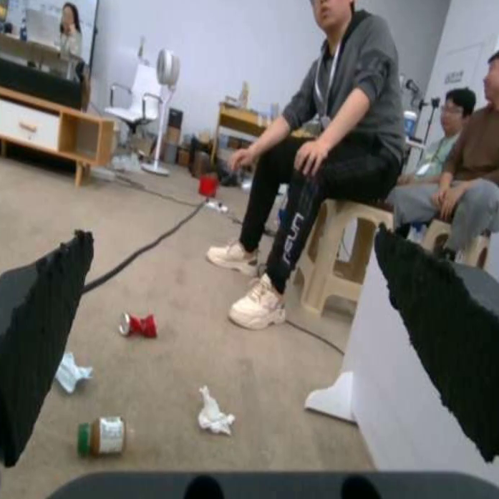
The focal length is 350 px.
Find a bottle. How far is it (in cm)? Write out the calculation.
Location: (102, 437)
Endpoints: (76, 437), (126, 437)
Apparent size = 126 − 76 = 50 px
Real size ≈ 9.4 cm
Depth = focal length × real size / apparent size = 350 × 9.4 / 50 = 65.8 cm
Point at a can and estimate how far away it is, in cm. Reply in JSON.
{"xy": [138, 326], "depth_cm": 107.2}
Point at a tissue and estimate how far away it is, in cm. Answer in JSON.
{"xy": [215, 415], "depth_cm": 83.8}
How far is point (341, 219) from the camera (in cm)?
156.0
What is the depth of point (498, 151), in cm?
211.6
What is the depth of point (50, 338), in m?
0.089
